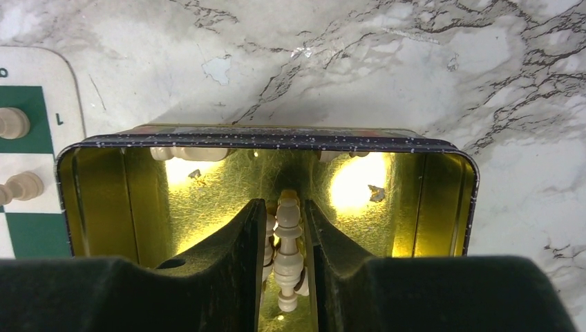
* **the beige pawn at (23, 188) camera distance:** 167 mm
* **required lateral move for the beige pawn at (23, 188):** left
